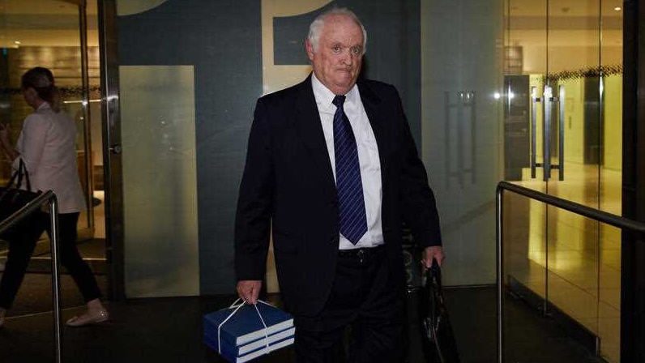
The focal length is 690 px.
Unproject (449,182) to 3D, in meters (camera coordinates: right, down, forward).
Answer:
(0.92, 0.01, 5.01)

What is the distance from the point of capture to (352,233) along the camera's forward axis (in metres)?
2.24

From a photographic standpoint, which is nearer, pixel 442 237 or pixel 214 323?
pixel 214 323

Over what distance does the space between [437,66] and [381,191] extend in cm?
280

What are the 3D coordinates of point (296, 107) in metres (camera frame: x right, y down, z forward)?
(-0.09, -0.25, 2.31)

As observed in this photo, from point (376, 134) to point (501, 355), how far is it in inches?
55.7

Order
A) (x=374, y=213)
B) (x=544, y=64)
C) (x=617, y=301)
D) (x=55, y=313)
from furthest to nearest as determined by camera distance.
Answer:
(x=544, y=64), (x=617, y=301), (x=55, y=313), (x=374, y=213)

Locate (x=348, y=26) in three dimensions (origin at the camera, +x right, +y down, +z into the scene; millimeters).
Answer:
(84, -510, 2270)

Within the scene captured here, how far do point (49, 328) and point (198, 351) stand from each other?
1137 mm

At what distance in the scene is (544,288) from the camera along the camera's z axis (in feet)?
14.6

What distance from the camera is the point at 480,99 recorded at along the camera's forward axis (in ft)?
16.3

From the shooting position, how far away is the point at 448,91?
496 cm

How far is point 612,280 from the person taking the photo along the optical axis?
356cm

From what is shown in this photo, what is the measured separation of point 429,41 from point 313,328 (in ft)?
10.2

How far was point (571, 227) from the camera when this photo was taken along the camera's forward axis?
4074 millimetres

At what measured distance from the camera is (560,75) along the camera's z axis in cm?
408

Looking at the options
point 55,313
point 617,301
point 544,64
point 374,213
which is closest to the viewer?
point 374,213

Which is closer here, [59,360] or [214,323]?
[214,323]

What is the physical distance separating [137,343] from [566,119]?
2823 mm

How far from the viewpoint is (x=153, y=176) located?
4.85 metres

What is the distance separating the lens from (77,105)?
6.14 m

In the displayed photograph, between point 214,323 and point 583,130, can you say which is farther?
point 583,130

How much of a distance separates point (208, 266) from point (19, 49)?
2.03 m
